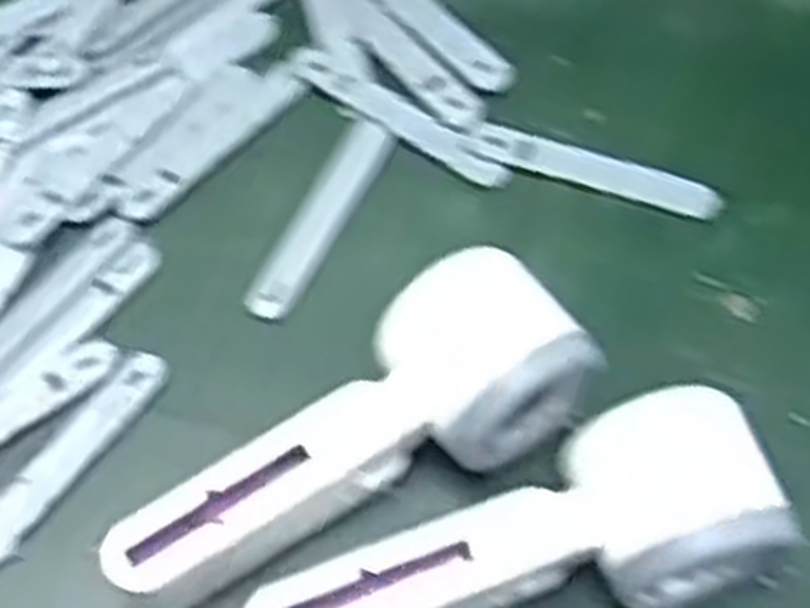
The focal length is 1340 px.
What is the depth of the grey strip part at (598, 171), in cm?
51.3
